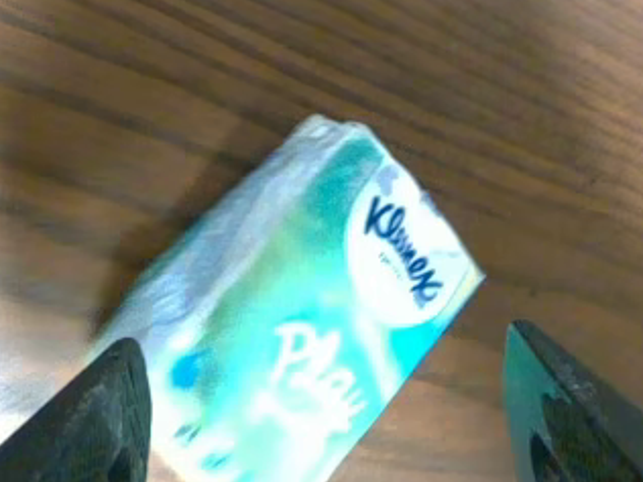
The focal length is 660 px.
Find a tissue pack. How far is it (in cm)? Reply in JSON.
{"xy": [283, 336], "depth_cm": 12.4}
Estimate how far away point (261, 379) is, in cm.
12.3
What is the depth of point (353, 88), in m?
0.167
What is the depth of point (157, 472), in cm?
14.7
